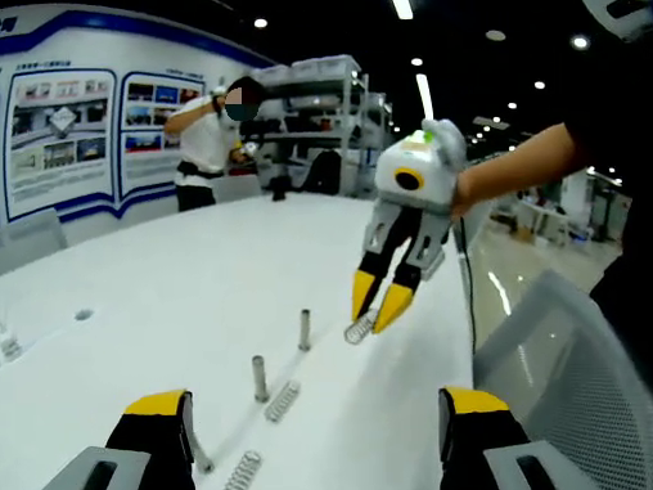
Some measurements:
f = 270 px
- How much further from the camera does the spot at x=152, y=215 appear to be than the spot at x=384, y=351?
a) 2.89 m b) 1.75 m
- b
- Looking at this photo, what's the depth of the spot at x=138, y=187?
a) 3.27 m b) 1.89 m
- b
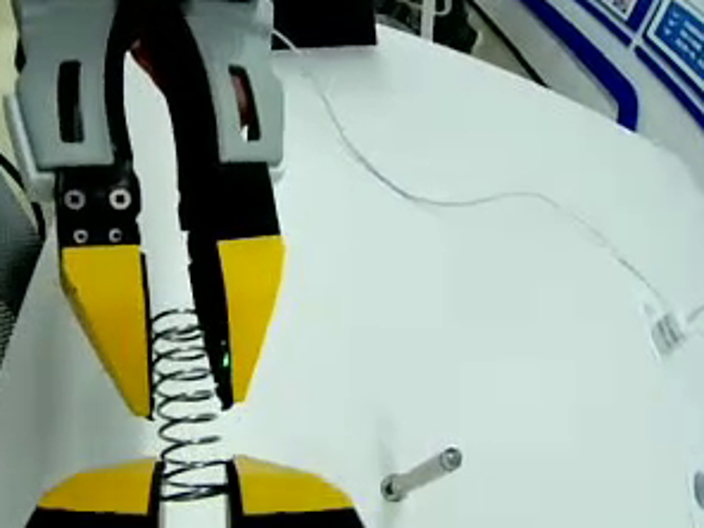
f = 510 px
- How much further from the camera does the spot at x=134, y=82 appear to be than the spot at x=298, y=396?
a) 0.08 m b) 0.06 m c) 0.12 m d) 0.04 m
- c
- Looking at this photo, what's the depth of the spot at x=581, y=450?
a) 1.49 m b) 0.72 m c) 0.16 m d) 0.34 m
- d
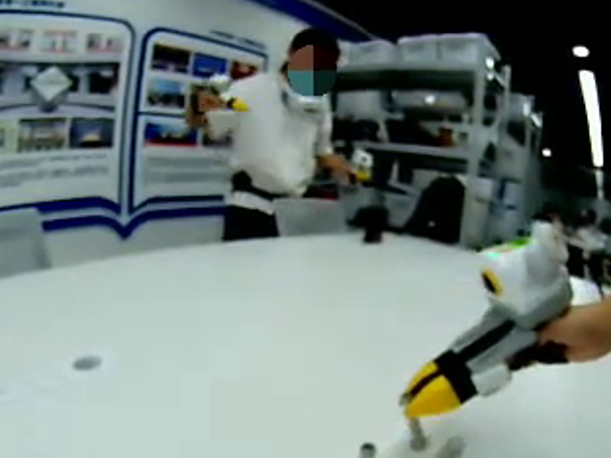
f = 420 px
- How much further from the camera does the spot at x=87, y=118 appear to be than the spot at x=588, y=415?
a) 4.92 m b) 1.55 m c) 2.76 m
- b
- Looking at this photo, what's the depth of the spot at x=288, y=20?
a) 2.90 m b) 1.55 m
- a
